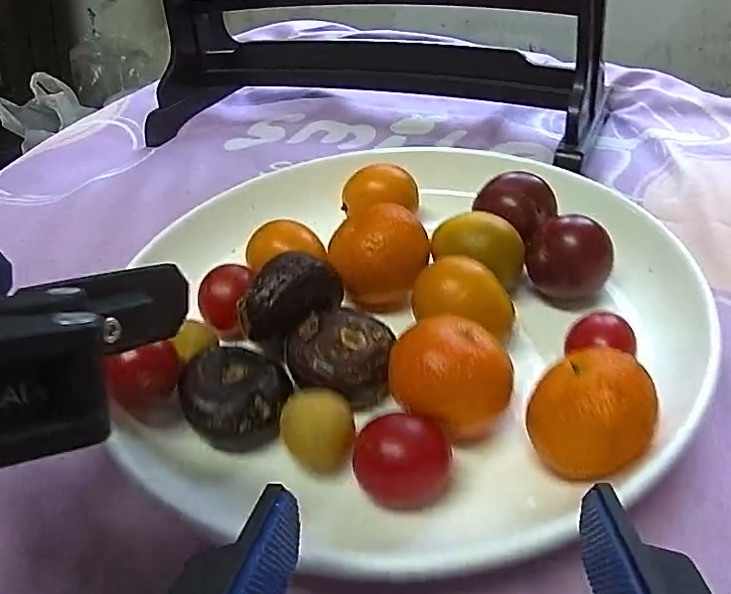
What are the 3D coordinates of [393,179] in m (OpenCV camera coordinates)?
(0.014, -0.059, 0.304)

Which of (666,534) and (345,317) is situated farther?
(345,317)

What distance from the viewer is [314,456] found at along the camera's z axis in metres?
0.198

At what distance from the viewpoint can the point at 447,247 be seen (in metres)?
0.261

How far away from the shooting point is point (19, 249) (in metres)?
0.364

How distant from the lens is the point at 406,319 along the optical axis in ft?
0.874

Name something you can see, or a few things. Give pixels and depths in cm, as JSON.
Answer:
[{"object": "white plate", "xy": [686, 350], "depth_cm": 20.7}, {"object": "yellow fruit", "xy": [317, 424], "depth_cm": 19.8}]

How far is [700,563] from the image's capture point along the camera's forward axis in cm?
16.3

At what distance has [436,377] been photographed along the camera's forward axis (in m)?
0.194

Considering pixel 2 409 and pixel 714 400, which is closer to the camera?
pixel 2 409

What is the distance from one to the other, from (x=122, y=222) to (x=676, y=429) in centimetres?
33.5

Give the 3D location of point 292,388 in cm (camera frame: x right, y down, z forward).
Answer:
(-2.7, 3.4, 22.4)

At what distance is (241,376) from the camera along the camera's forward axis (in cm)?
21.8

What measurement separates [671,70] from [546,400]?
92.7 centimetres

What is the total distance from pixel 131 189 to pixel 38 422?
13.68 inches

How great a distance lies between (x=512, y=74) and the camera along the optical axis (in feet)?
1.321

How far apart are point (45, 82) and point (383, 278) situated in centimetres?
113.6

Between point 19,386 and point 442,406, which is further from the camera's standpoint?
point 442,406
